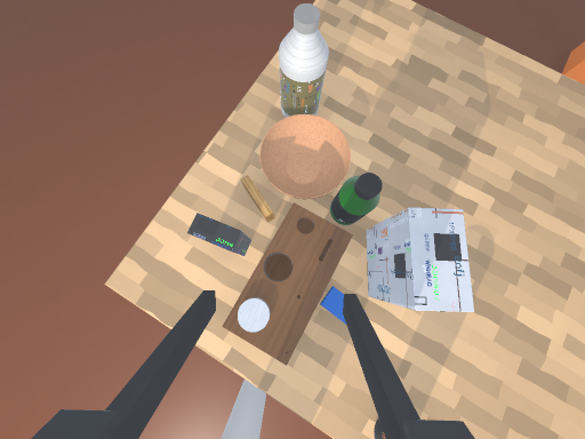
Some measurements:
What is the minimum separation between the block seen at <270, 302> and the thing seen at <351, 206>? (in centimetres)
2.5
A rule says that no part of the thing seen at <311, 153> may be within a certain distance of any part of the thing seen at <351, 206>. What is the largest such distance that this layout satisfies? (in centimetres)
0.6
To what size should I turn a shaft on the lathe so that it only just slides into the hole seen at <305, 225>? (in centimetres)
2.3
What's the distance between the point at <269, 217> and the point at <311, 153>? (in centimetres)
13.9
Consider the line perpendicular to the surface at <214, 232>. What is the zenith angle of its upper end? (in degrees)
0
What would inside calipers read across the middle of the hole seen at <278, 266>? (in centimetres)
3.8
